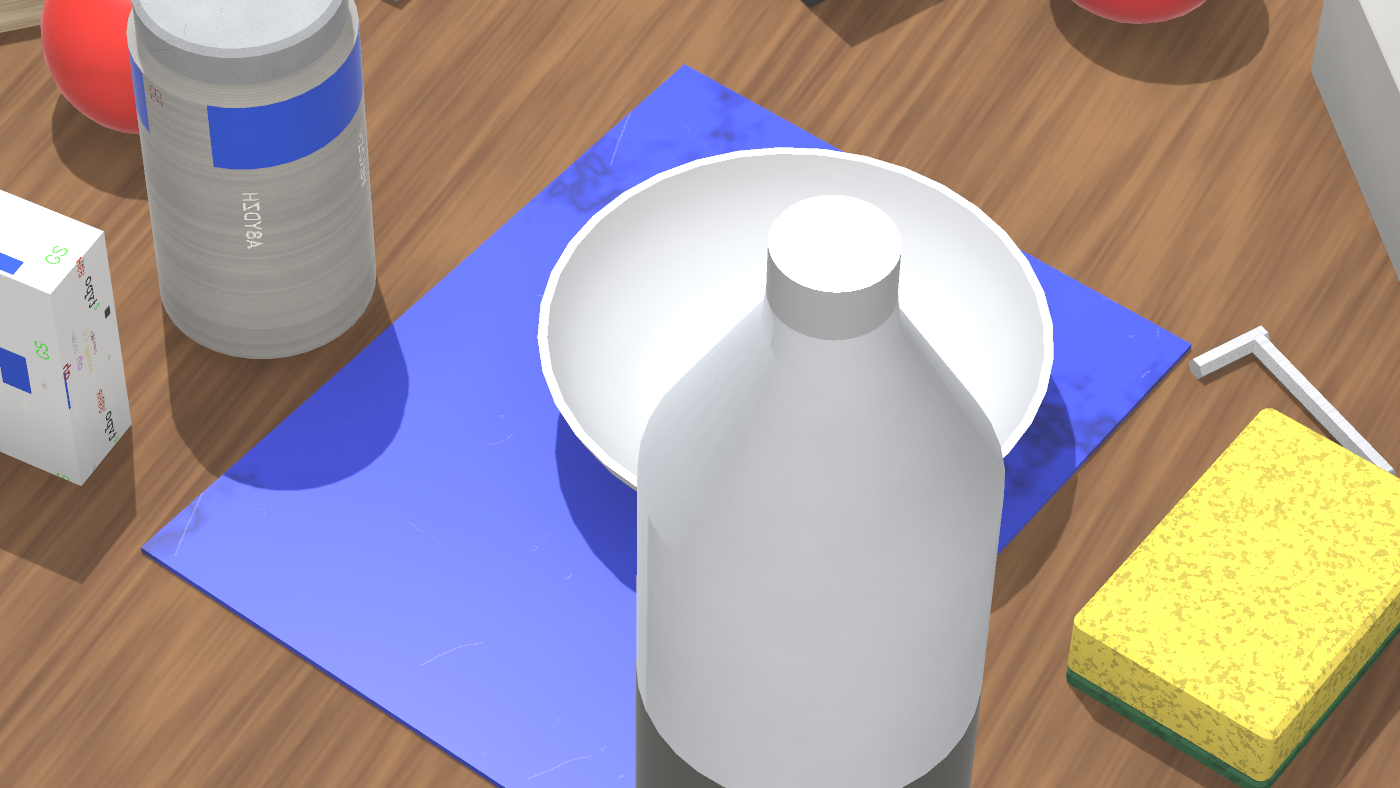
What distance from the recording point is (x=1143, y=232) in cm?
131.1

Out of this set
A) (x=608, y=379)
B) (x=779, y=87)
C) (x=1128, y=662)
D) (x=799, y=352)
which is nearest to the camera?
(x=799, y=352)

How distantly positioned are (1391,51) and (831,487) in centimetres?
45.3

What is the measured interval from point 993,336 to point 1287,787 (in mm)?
180

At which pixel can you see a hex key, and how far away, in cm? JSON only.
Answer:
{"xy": [1293, 384], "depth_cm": 126.1}

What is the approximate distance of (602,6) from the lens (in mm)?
1380

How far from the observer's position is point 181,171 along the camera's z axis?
1203 mm

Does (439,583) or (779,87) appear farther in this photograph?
(779,87)

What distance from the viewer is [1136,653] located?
1.157 metres

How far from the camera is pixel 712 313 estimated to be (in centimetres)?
127.5

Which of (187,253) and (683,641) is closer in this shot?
(683,641)

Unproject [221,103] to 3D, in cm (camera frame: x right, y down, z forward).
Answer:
(-14.3, -8.7, 117.5)

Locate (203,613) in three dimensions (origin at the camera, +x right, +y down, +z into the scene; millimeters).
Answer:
(-152, 67, 1200)

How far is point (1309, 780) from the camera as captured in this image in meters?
1.165

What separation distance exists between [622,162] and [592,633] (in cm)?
20.1

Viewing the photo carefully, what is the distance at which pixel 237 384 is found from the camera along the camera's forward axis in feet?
4.137

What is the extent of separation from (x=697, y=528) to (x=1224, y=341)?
16.02 inches

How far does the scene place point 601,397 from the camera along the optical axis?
123.6 centimetres
